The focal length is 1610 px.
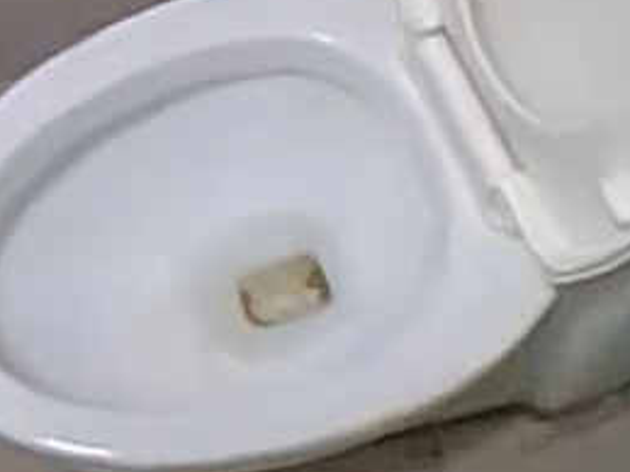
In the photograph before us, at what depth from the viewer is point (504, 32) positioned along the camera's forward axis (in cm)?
114.2

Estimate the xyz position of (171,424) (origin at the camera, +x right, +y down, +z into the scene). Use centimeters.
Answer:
(-10.7, 14.1, 119.6)

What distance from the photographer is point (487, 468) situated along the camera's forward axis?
1.545 meters

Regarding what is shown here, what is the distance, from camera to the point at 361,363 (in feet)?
3.975

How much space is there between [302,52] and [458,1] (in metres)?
0.148

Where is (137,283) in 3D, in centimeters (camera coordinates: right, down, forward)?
(-16.4, 4.4, 147.8)

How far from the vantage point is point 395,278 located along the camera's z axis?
144.0 centimetres

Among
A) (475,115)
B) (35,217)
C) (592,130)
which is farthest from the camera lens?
(35,217)

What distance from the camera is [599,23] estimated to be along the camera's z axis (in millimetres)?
1103

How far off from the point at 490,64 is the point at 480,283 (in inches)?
6.53

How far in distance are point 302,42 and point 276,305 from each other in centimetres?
28.3

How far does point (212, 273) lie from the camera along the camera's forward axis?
4.844 ft

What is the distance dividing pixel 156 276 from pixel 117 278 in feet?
0.118

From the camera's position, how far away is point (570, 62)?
1.110 meters

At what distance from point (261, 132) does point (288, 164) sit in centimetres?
3.8

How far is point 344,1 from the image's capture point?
1.282 meters

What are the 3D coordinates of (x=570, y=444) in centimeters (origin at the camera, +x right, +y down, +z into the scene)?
(24.7, 20.1, 155.0)

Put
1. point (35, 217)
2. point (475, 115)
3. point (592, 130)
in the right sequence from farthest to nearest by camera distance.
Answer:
point (35, 217)
point (475, 115)
point (592, 130)

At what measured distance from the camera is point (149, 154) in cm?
146.2

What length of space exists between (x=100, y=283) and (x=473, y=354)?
0.431m

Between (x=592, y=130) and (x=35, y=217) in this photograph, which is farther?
(x=35, y=217)

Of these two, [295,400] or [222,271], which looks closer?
[295,400]

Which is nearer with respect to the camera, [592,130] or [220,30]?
[592,130]
